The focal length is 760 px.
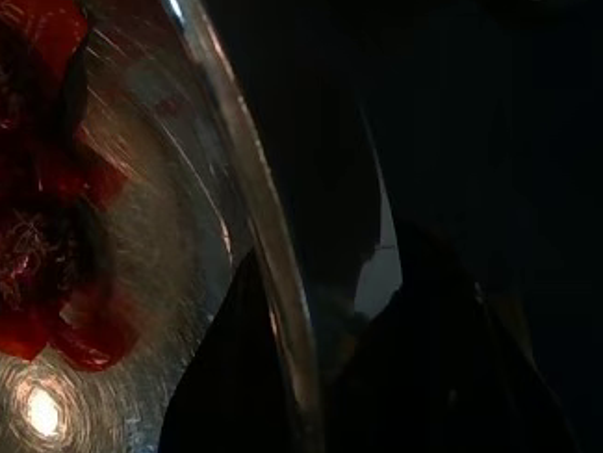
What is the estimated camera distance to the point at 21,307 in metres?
0.14

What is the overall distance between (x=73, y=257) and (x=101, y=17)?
44 mm

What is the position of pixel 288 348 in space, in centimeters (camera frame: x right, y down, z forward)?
(-0.1, 1.1, 6.7)

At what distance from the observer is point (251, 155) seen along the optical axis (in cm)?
6.3

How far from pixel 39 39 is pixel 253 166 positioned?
82 mm

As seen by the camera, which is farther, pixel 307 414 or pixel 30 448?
pixel 30 448

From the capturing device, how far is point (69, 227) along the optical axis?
0.14 m

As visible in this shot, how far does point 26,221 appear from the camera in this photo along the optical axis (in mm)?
137

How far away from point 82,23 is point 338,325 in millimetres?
83

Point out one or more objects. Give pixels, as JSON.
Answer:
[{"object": "clear glass bowl", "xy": [147, 405]}]

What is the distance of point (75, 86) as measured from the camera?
133mm

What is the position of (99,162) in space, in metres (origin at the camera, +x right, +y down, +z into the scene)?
(-0.037, -0.012, 0.137)

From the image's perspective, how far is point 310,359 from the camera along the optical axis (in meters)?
0.07

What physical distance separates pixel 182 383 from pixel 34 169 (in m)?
0.08

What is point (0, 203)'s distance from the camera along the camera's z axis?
0.14 m

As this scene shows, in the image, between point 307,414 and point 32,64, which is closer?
point 307,414

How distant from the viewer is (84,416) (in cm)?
15.2

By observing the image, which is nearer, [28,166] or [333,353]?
[333,353]
